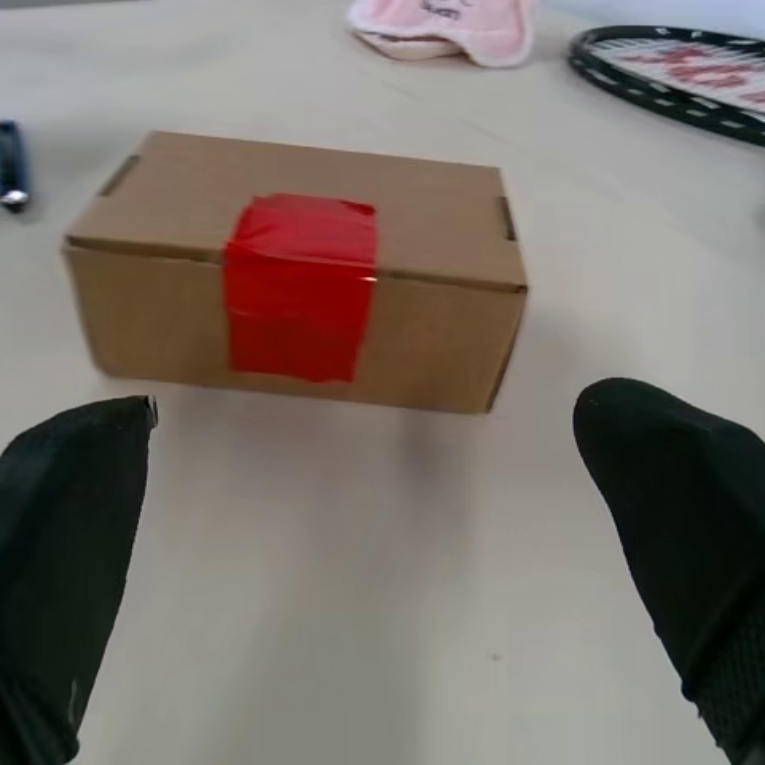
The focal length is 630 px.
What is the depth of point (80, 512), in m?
0.070
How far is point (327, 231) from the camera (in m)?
0.196
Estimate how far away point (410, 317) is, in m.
0.195
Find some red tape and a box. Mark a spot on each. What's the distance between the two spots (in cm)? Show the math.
Red tape: at (300, 254), depth: about 18.4 cm
Box: at (144, 254), depth: about 19.0 cm
Offset across the image: about 4.7 cm
Depth offset = 19.0 - 18.4 = 0.6 cm
Total distance = sqrt(offset across the image^2 + depth offset^2) = sqrt(4.7^2 + 0.6^2) = 4.7 cm
